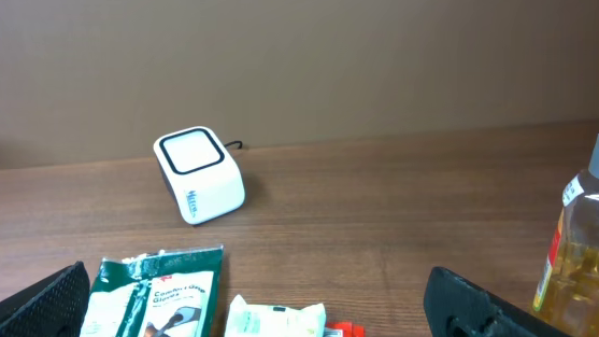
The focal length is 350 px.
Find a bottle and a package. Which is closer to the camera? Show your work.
Bottle: at (569, 295), depth ~ 22.2 cm
Package: at (266, 327), depth ~ 26.8 cm
Depths: 22.2 < 26.8
Closer: bottle
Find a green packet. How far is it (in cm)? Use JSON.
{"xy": [154, 292], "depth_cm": 32.9}
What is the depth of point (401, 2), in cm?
51.5
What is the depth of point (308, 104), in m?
0.599
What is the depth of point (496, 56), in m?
0.538
